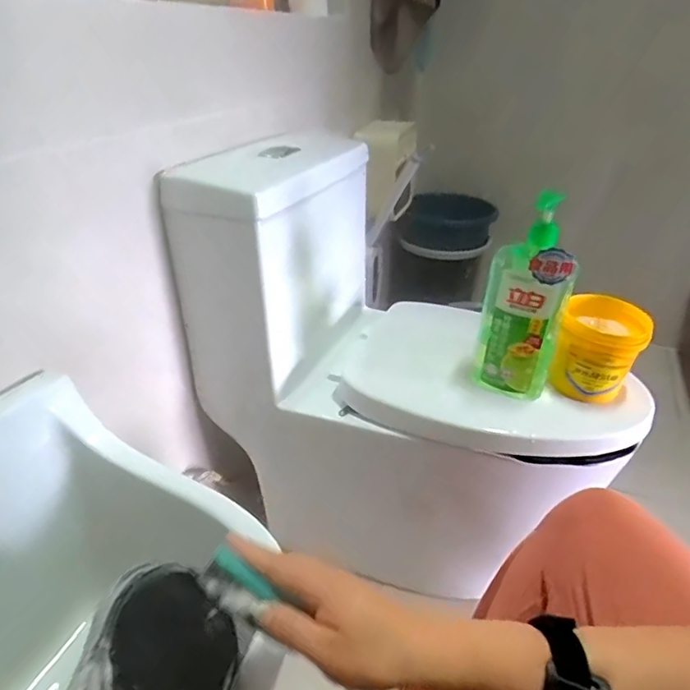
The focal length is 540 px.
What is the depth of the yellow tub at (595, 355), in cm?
78.6
